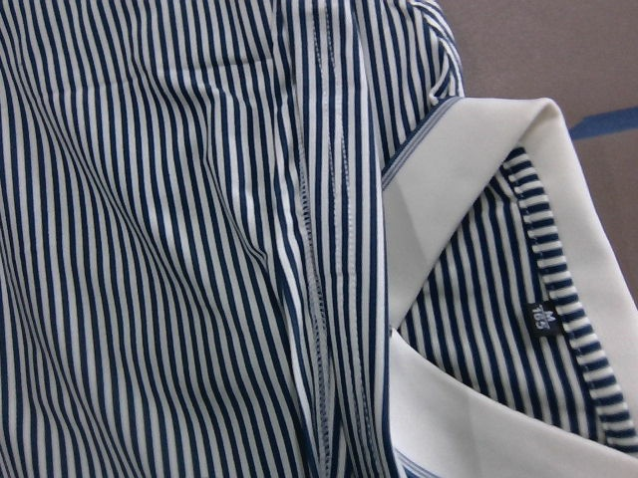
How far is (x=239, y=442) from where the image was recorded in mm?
206

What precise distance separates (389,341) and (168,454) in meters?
0.113

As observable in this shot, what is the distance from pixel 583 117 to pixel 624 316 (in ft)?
0.292

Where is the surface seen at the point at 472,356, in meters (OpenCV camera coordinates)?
(0.064, 0.050, 0.195)

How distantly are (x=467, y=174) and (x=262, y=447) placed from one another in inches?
5.89

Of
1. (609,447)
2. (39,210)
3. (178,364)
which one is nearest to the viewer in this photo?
(609,447)

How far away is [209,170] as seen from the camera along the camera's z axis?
0.230 metres

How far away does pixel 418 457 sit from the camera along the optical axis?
0.616 feet

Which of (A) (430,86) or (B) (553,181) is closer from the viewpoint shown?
(B) (553,181)

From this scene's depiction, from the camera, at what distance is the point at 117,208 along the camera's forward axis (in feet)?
0.767

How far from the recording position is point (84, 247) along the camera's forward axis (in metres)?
0.234

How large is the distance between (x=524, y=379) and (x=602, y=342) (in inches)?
1.35

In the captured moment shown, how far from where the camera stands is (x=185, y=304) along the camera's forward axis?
22.0 cm

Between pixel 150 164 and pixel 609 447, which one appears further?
pixel 150 164

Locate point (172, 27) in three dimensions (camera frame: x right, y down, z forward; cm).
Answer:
(-7.7, -10.9, 23.9)

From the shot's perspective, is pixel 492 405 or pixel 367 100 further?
pixel 367 100

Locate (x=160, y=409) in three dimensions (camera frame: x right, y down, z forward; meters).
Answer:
(-0.074, 0.081, 0.215)

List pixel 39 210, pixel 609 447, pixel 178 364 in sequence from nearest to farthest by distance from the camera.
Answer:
pixel 609 447, pixel 178 364, pixel 39 210

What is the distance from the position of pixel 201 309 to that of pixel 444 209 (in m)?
0.121

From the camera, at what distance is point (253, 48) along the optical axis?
230 mm

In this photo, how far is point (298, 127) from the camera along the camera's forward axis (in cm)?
22.0

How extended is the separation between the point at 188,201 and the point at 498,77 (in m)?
0.160

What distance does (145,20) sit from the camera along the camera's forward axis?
244 millimetres
